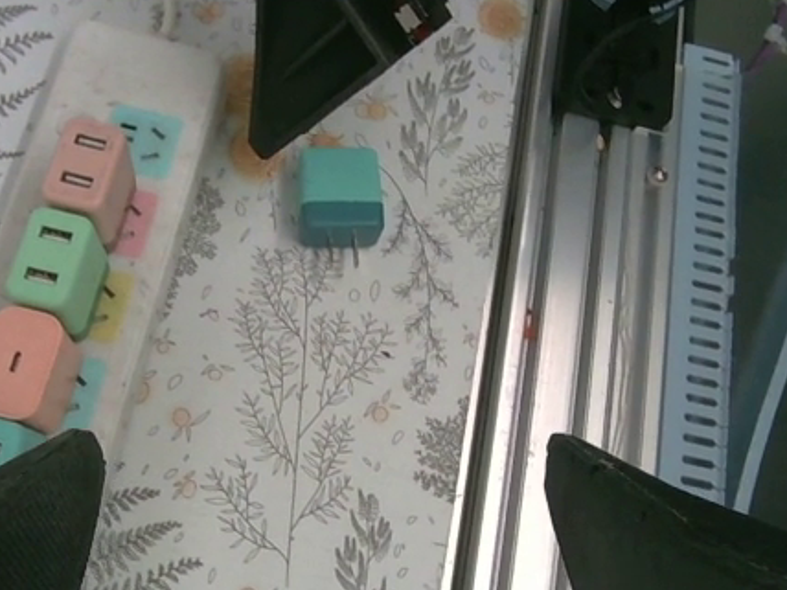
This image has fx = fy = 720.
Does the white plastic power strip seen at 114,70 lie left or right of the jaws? left
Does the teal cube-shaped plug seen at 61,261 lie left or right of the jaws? left
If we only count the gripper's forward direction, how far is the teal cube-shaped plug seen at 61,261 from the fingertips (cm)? 12.4
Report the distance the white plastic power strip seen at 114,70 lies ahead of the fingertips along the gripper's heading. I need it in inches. 9.9
